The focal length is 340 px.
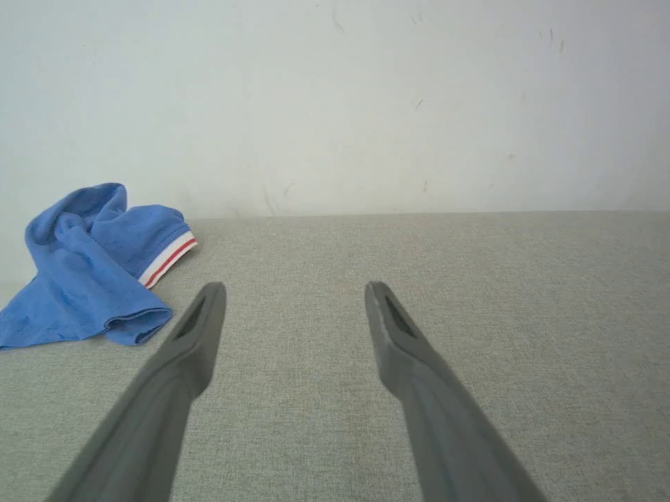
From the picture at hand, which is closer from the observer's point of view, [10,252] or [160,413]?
[160,413]

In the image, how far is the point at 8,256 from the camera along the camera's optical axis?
2.161 ft

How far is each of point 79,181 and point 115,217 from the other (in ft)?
0.989

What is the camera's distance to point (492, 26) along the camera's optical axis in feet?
1.510

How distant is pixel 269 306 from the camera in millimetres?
308

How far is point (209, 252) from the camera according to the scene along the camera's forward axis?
0.394 m

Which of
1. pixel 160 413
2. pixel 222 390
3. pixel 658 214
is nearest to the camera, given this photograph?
pixel 160 413

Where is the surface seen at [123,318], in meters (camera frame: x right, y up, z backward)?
(-0.178, -0.057, -0.273)

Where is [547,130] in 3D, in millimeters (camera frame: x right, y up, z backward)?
(317, 181, -535)

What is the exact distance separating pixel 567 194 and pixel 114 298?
0.671 metres

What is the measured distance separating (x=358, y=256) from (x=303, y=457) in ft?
0.711

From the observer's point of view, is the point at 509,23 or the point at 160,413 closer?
the point at 160,413

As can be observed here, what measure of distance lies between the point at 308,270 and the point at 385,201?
0.945ft

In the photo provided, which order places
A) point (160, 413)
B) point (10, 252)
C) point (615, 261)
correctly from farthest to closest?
point (10, 252), point (615, 261), point (160, 413)

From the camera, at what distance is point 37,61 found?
1.513 ft

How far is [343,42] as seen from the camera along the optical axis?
46.6cm

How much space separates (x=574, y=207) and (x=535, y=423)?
1.670ft

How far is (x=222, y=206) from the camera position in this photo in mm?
600

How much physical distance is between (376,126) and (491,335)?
363 millimetres

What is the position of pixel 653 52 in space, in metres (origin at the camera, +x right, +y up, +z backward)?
(0.432, 0.270, -0.478)

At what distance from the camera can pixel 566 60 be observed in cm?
48.4

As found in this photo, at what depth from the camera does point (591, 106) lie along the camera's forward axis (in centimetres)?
51.7

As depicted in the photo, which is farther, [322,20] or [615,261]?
[322,20]
